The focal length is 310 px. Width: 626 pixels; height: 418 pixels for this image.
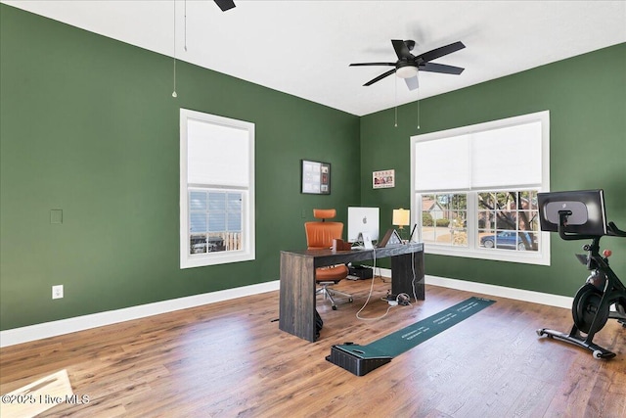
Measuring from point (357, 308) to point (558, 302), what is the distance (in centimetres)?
254

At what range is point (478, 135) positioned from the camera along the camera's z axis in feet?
15.6

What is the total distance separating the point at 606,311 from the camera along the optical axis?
2.71 metres

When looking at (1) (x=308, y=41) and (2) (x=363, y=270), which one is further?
(2) (x=363, y=270)

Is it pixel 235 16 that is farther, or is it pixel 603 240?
pixel 603 240

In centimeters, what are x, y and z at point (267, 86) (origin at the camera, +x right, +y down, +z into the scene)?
(-70, -189, 486)

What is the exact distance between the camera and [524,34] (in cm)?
340

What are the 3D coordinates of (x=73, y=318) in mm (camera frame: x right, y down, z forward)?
(-2446, 1121, 3215)

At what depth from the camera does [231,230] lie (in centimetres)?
453

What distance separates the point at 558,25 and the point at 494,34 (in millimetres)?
586

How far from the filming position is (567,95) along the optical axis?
395 centimetres

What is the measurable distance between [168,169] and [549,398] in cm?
415

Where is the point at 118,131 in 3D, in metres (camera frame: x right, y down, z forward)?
(-2.16, -0.86, 3.50)

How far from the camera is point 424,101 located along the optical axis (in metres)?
5.34

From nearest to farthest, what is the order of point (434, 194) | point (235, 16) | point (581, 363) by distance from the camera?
point (581, 363), point (235, 16), point (434, 194)

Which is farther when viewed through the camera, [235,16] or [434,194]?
[434,194]

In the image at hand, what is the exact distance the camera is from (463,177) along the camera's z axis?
4934 millimetres

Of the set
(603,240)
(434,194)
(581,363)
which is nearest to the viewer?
(581,363)

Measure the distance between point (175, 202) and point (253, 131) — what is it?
5.11 ft

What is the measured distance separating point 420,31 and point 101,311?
454 centimetres

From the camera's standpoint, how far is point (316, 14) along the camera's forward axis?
304cm

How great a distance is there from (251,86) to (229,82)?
1.22 feet

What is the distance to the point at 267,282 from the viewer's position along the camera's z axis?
4.83m
